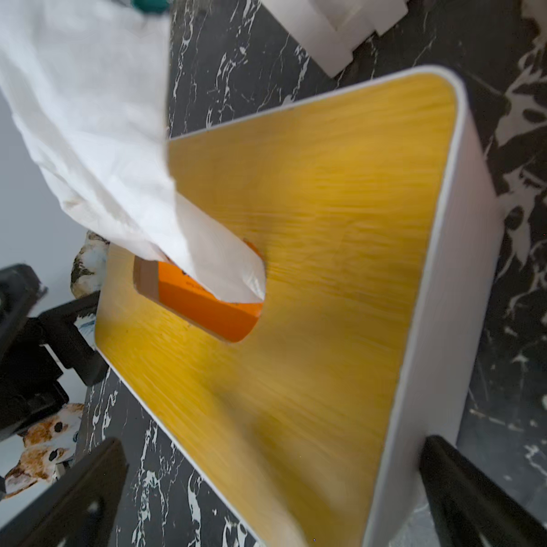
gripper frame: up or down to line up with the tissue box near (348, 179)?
Move the gripper up.
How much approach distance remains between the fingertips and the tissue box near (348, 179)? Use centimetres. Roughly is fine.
I'd say 3 centimetres.
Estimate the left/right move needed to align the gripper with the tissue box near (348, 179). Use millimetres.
21 millimetres right, approximately.
